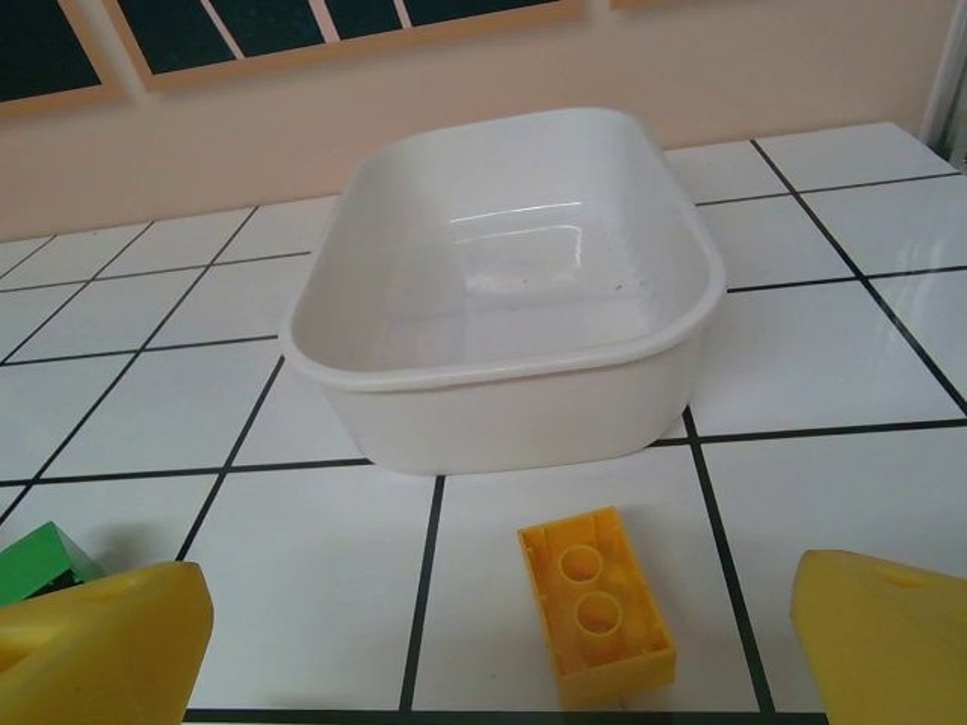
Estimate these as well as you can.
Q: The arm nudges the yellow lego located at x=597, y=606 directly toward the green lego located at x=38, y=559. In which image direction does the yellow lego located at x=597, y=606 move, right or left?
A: left
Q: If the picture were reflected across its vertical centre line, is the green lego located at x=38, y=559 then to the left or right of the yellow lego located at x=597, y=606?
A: right
